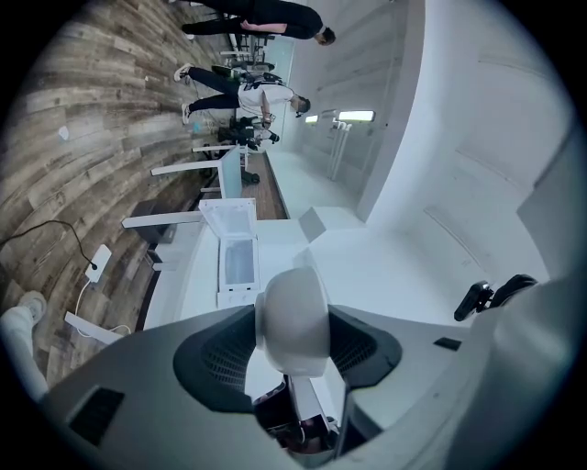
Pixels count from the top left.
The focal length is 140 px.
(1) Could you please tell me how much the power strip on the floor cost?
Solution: Sorry, the photo can't show its price.
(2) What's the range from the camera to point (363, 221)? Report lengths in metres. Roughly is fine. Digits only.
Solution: 1.4
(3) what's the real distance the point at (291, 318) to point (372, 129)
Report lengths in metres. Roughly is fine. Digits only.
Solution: 3.1
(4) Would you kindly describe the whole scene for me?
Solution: This is a sideways fisheye view of a bright room with white walls and a wood-look floor. In the foreground, a gripper with dark fingers is at a smooth, rounded white object, with a white surface and an open white box beyond it. People are standing farther back in the room, near tables and other equipment.
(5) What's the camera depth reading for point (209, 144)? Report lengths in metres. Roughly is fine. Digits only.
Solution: 2.2
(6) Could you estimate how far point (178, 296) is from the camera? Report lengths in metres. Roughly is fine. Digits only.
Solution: 0.3
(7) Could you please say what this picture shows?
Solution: It shows a gripper with a rounded white object between its dark fingers, in a bright room where people are standing in the background.
